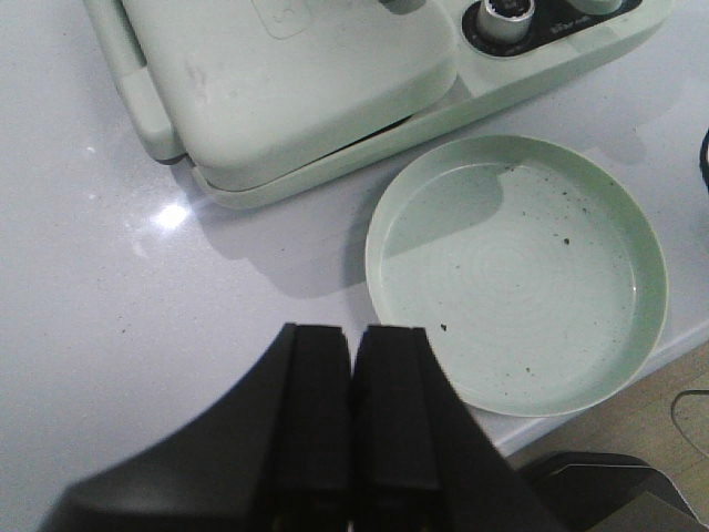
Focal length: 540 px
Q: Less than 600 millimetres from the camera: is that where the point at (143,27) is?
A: Yes.
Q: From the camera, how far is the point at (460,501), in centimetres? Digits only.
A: 6.7
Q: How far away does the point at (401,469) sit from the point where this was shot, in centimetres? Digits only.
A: 7.2
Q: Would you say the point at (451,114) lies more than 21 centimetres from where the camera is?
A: Yes.
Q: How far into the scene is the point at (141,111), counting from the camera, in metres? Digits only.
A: 0.309
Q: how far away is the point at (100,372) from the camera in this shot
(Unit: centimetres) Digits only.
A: 32.9
